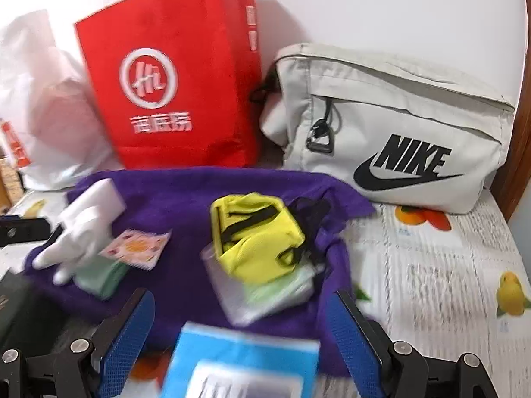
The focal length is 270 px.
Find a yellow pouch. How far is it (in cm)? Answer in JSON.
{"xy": [258, 239], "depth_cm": 20.0}
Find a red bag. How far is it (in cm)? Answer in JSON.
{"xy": [172, 56], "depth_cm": 25.9}
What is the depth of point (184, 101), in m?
0.298
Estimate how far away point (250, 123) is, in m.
0.334
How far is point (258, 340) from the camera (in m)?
0.150
